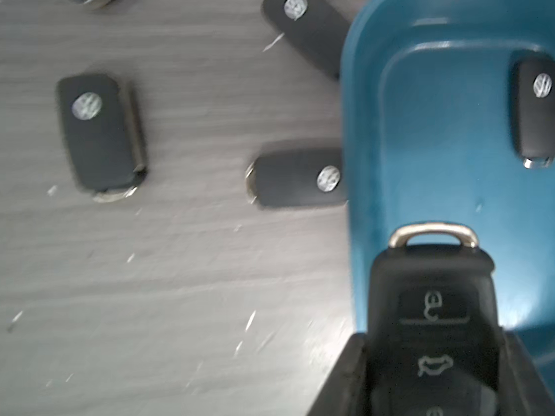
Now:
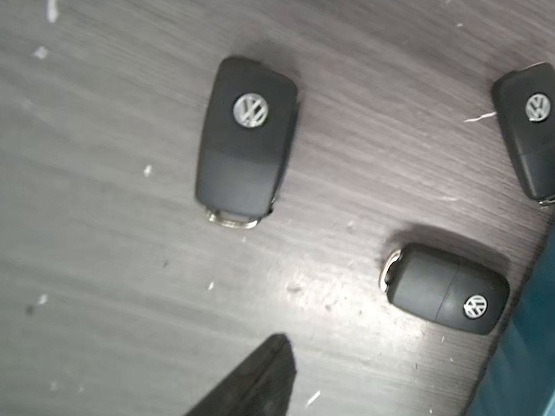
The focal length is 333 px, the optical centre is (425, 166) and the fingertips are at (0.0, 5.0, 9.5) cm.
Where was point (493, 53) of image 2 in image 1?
out of view
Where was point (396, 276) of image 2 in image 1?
[256, 185]
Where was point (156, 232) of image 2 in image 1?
[74, 233]
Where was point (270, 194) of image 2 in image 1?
[129, 161]
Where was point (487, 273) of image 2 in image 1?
[327, 151]
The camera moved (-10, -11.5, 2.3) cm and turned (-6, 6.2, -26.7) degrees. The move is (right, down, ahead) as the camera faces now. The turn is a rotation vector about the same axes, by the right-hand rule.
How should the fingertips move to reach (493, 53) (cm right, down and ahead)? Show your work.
Match in image 1: out of view, so can't triangulate
Depth ~ 16.9 cm
Right of the camera ~ 3.4 cm
Down from the camera ~ -5.4 cm
From the fingertips = (right, down, depth) - fingertips = (3.4, -5.4, 16.9) - (0.0, 5.0, 9.5) = (3.4, -10.4, 7.4) cm
Between the fingers? no
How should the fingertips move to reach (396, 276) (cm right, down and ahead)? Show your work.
Match in image 1: (256, 185)
Lens distortion: small
With the camera's turn undone = (256, 185) rotated by (6, -6.2, 26.7) degrees = (225, 59)
Parallax in y = 59 - 276 = -217 px
Pixels from centre = 59 - 166 = -107 px
Depth = (focal length * move down - pixels from centre * move ahead) / parallax = (333 * (-11.5) - (-107) * 2.3) / (-217) = (-3829.5 - (-246.1)) / (-217) = -3583.4 / (-217) = 16.5 cm
Right of the camera ~ -1.4 cm
Down from the camera ~ 5.1 cm
From the fingertips = (right, down, depth) - fingertips = (-1.4, 5.1, 16.5) - (0.0, 5.0, 9.5) = (-1.4, 0.1, 7.0) cm
Between the fingers? no
